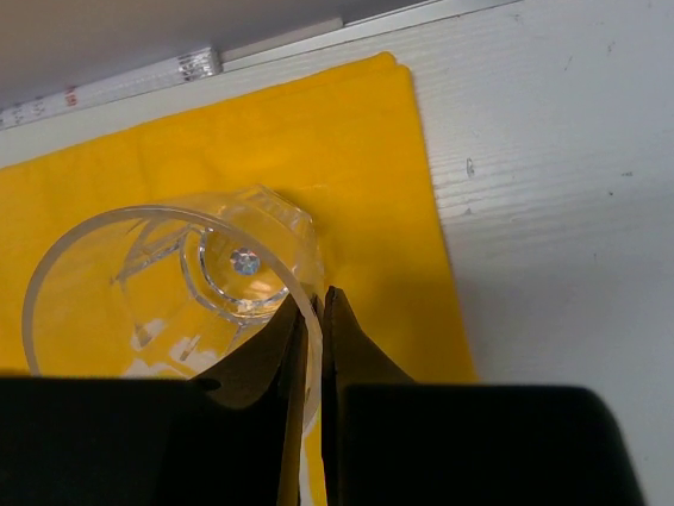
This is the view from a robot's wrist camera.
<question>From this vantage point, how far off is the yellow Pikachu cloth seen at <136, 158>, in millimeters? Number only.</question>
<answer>241</answer>
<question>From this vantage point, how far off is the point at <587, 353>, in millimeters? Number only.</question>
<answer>197</answer>
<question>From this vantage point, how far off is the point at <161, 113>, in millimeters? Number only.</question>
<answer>240</answer>
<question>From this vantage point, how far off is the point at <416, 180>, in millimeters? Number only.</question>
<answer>210</answer>
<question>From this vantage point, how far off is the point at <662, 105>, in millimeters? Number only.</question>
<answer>189</answer>
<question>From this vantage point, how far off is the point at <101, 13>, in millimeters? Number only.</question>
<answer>199</answer>
